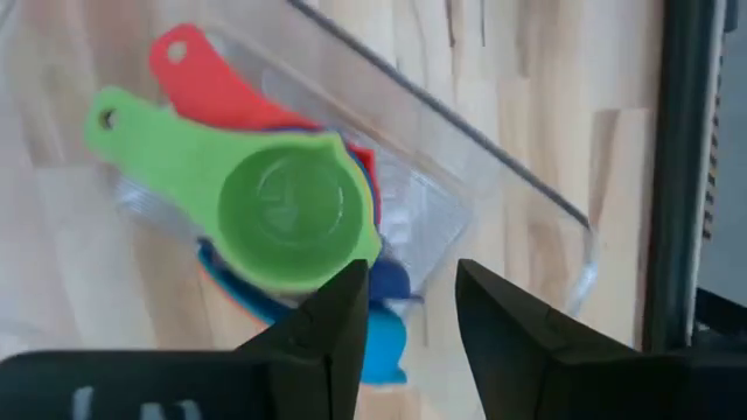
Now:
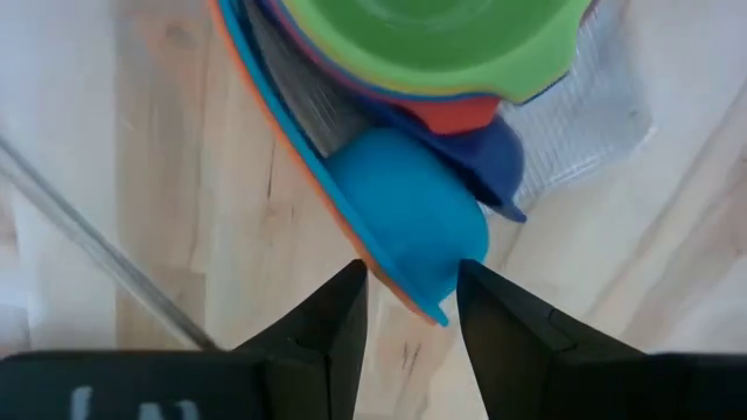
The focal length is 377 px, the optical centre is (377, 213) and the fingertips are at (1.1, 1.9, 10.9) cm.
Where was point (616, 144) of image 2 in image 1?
[458, 228]
